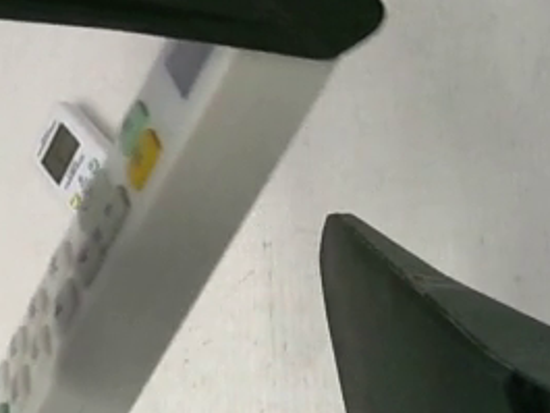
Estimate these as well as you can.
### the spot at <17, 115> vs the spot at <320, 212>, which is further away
spot at <17, 115>

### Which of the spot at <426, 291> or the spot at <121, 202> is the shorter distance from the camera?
spot at <426, 291>

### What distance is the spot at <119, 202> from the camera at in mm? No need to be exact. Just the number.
151

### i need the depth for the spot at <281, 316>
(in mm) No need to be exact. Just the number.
402

